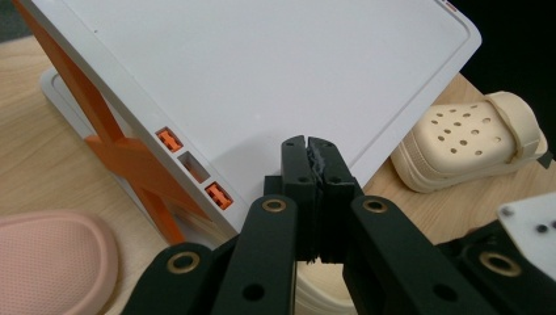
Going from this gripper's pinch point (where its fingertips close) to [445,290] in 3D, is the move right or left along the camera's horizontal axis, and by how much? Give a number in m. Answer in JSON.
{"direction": "right", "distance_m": 0.019}

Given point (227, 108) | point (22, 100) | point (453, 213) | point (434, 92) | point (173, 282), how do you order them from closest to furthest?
point (173, 282) < point (227, 108) < point (434, 92) < point (22, 100) < point (453, 213)

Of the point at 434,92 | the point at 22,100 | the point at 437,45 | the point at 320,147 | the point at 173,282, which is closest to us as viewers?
the point at 173,282

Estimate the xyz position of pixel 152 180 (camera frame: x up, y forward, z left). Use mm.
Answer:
(-13, 151, 66)

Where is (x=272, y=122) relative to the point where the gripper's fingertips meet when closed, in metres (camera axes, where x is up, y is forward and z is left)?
(0.021, 0.008, 0.013)

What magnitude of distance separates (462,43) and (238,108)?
0.179 metres

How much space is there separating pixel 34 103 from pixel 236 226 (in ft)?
0.922

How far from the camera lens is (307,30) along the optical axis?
0.496 ft

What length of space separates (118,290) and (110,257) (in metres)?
0.031

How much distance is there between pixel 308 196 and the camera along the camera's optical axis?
7.8 cm

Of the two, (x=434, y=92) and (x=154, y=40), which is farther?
(x=434, y=92)

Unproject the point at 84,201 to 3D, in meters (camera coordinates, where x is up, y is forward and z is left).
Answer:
(-0.037, 0.236, 0.161)

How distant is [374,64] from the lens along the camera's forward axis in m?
0.158

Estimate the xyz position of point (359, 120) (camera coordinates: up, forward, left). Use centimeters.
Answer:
(1.8, 13.7, -4.0)

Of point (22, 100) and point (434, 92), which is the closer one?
point (434, 92)

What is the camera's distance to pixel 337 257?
85mm

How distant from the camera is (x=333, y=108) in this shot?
0.444 feet

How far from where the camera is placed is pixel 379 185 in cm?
34.1

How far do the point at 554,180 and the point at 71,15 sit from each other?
64.5 cm

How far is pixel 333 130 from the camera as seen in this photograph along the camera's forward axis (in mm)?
130

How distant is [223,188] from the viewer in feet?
0.320

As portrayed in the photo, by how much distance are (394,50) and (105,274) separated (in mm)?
242

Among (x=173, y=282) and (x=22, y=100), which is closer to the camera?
(x=173, y=282)

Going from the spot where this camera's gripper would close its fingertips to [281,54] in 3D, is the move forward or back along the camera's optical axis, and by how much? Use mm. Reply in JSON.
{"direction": "forward", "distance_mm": 26}

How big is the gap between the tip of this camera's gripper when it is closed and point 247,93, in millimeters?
42

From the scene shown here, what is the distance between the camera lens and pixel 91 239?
7.95 inches

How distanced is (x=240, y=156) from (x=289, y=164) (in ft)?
0.087
